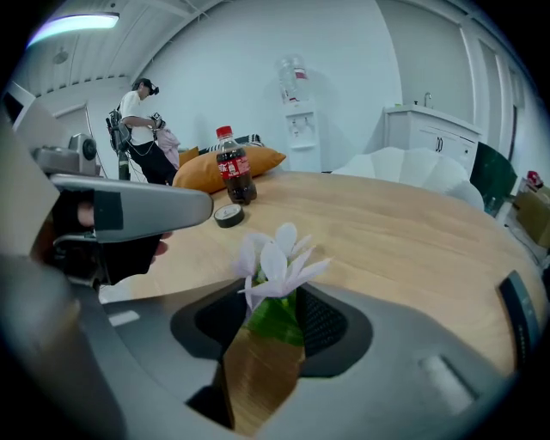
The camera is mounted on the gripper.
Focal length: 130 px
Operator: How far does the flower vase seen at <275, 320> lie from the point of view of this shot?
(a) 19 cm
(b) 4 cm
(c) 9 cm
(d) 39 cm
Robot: c
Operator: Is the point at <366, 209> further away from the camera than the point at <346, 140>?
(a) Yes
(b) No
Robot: b
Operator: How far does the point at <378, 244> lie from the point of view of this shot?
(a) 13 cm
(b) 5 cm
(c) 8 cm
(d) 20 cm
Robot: a
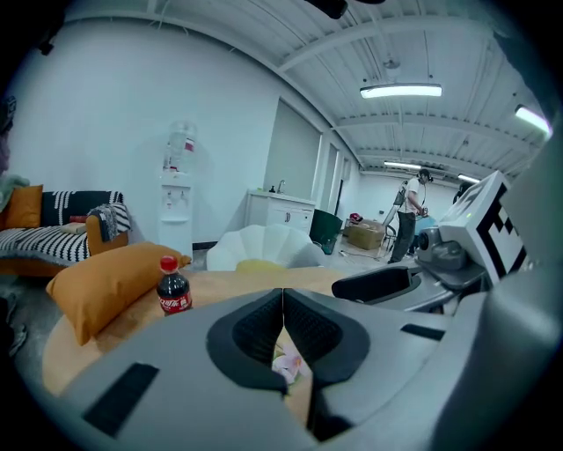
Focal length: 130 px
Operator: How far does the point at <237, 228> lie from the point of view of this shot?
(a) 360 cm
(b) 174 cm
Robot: b
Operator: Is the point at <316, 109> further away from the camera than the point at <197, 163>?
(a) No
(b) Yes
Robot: b
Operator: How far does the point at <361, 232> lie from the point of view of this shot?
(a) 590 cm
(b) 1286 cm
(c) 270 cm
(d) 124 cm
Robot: c
